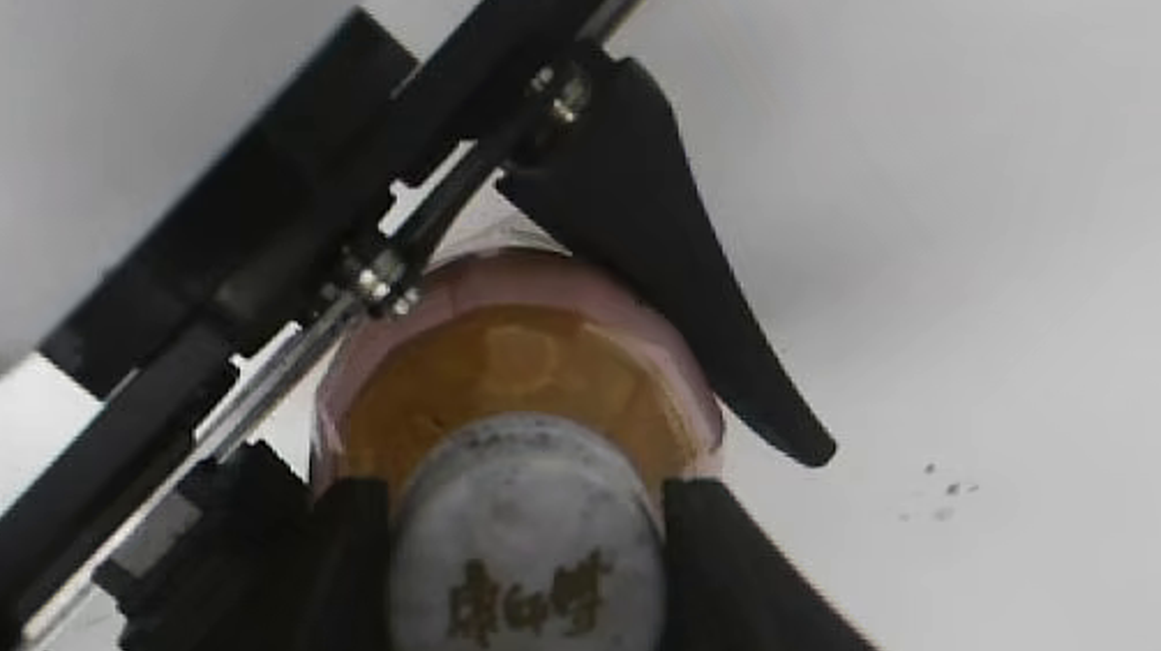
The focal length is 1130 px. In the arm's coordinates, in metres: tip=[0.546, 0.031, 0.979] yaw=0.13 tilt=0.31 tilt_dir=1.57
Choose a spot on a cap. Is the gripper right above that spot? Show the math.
Cap: pixel (525, 594)
Going straight down, the gripper lands at: (530, 569)
Error right in the image ≈ -0.002 m
Error up in the image ≈ 0.001 m
Image right, in the arm's axes = (cos(yaw), sin(yaw)) = (cos(0.13), sin(0.13)) = (0.992, 0.130)
Image up, in the arm's axes = (-sin(yaw), cos(yaw)) = (-0.130, 0.992)
Move = error right · image right + error up · image up = -0.002 · (0.992, 0.130) + 0.001 · (-0.130, 0.992) = (-0.002, 0.001) m
New position = tip + move = (0.546, 0.031) + (-0.002, 0.001) = (0.544, 0.032) m
Distance to move = √((-0.002)² + 0.001²) = 0.002 m
Lined up (within 0.02 m)? 0.002 < 0.02, so yes
